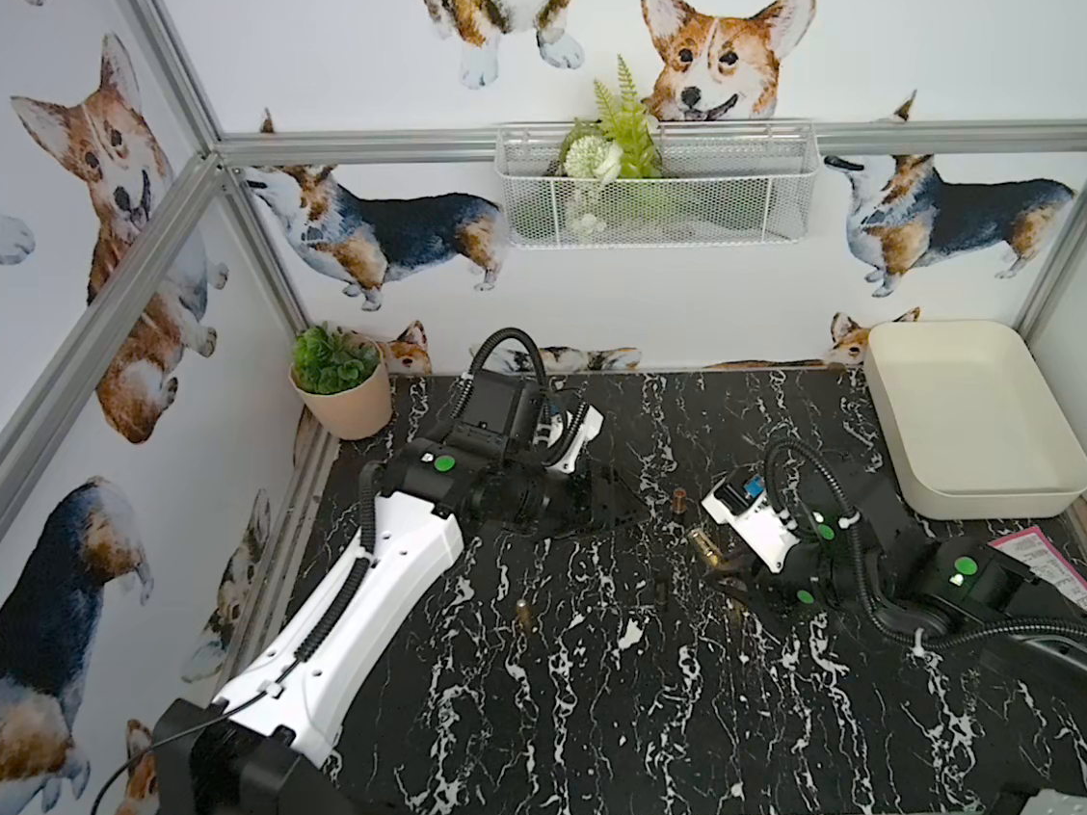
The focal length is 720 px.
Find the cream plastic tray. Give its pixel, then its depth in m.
(986, 459), 0.769 m
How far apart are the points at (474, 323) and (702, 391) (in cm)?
39.9
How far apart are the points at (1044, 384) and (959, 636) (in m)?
0.762
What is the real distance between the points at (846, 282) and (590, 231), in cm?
44.4
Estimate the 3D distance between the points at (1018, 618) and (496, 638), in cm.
64.2
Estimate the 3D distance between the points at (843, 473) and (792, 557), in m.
0.112
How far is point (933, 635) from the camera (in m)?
0.517
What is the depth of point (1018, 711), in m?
0.875
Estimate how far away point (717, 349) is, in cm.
125.2
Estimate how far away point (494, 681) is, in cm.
90.2
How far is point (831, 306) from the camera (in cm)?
115.8
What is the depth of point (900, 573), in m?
0.565
